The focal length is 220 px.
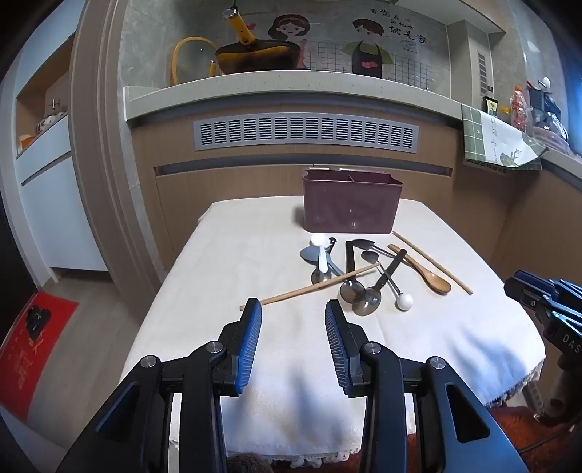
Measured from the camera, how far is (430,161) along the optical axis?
522mm

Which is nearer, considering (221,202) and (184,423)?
(184,423)

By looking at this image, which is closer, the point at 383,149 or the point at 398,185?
the point at 398,185

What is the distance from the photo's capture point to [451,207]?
1.946ft

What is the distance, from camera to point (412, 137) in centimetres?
48.9

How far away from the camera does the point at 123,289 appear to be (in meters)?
0.579

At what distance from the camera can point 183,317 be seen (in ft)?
0.812

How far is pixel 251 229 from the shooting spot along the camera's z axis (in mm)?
437

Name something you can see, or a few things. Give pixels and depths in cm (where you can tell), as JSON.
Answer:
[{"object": "wooden spoon", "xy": [426, 271], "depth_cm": 30.5}, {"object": "kitchen counter", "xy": [291, 87], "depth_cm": 41.2}, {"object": "red mat", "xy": [33, 349]}, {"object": "white cloth", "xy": [255, 255], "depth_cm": 36.1}, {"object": "dark red utensil holder", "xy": [352, 204], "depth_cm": 39.4}]

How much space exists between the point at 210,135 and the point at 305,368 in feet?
1.749

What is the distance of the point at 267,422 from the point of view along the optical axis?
0.479 ft

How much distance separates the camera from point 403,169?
1.789ft

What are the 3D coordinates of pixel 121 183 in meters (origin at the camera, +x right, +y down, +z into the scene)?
(-0.434, -0.157, 0.434)

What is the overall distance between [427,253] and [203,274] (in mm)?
387

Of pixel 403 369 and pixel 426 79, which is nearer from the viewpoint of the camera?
pixel 403 369

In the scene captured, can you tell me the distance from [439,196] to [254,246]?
0.577 m

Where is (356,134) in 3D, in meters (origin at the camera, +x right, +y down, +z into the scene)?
(0.160, -0.275, 0.493)

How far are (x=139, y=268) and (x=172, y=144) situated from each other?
0.359 meters
